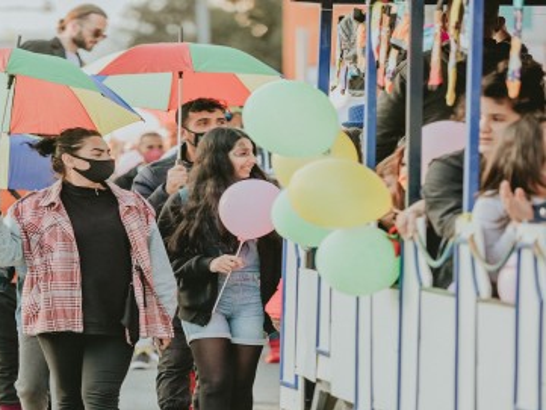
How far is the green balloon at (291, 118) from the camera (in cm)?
1293.2
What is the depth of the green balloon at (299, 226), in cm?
1319.9
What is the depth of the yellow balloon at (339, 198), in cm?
1195.3
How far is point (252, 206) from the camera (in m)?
15.107
